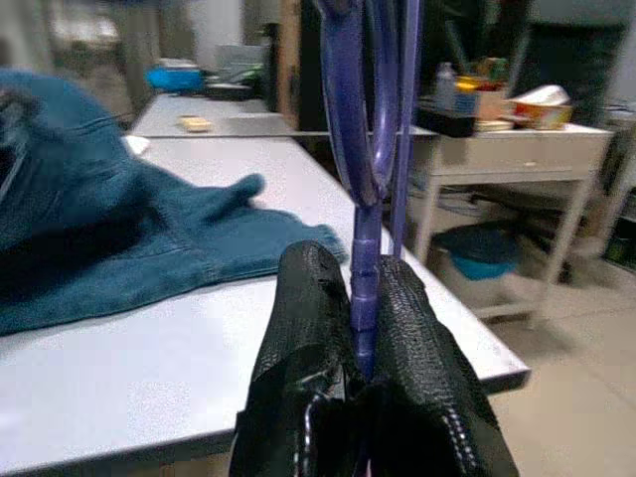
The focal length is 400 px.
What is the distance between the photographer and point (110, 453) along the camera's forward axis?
196 mm

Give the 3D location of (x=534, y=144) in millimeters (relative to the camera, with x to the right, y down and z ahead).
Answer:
(560, -234, 1029)

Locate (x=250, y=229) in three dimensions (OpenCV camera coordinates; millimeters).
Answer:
(-67, -6, 412)

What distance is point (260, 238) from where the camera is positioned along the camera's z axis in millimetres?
391

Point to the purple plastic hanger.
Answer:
[370, 149]

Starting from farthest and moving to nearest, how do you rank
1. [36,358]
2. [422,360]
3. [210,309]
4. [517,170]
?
1. [517,170]
2. [210,309]
3. [36,358]
4. [422,360]

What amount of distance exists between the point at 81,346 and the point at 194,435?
4.20 inches

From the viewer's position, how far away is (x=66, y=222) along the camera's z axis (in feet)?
0.993

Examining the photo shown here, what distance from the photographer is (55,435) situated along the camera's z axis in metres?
0.203

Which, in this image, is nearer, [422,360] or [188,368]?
[422,360]

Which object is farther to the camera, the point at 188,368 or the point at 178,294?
the point at 178,294

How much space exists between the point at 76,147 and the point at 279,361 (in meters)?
0.307

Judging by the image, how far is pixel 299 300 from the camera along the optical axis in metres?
0.070

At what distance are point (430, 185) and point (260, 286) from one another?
77.4 cm

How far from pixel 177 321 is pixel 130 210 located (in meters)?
0.129

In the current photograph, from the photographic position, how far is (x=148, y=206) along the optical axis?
39.2 centimetres

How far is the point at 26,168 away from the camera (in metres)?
0.258

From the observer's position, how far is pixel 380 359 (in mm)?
67
